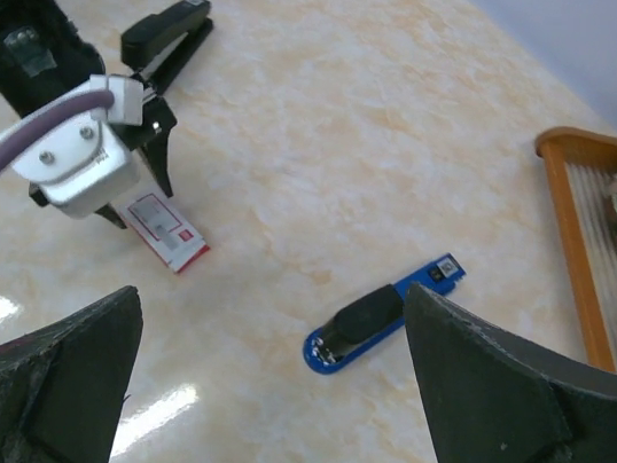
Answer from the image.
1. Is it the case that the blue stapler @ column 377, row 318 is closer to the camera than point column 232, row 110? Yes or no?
yes
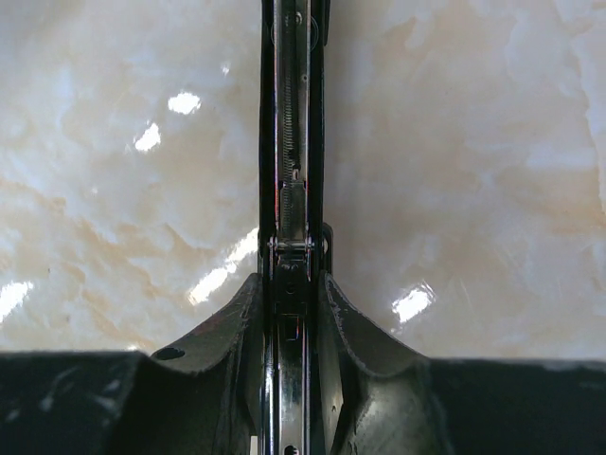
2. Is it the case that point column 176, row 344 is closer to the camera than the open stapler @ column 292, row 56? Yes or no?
yes
